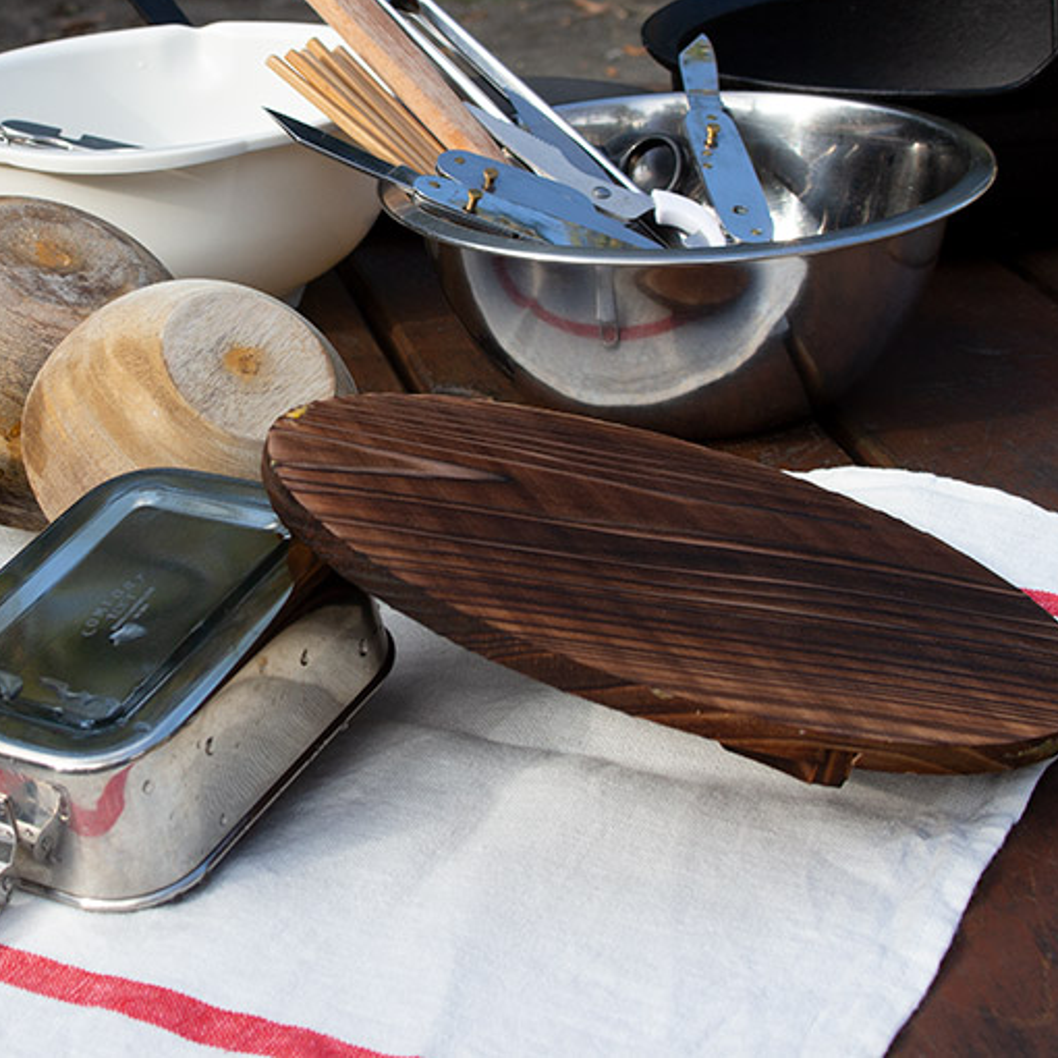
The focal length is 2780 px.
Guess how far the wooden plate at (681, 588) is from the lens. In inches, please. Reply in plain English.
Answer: Seen from the camera, the wooden plate at (681, 588) lies at a depth of 31.6 in.
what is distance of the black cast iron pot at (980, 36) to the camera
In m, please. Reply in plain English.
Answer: The black cast iron pot at (980, 36) appears at a camera distance of 1.315 m.
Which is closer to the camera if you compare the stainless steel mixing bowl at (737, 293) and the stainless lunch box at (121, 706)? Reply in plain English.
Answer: Comparing the stainless steel mixing bowl at (737, 293) and the stainless lunch box at (121, 706), the smaller distance from the camera belongs to the stainless lunch box.
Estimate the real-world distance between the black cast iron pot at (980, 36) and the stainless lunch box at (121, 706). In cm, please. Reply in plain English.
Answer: The direct distance between the black cast iron pot at (980, 36) and the stainless lunch box at (121, 706) works out to 70.2 cm.
